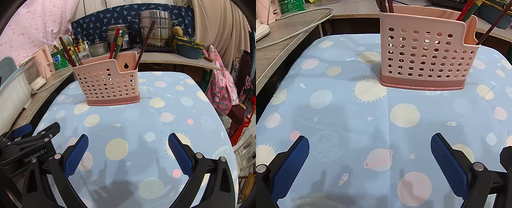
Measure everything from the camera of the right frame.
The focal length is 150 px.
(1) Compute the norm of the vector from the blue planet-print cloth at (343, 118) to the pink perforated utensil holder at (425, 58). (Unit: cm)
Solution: ~17.1 cm
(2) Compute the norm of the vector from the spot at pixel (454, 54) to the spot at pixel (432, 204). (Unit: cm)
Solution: ~23.4 cm
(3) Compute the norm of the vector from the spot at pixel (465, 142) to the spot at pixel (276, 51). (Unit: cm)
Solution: ~43.0 cm
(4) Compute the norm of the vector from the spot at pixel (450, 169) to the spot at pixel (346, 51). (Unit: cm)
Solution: ~37.6 cm
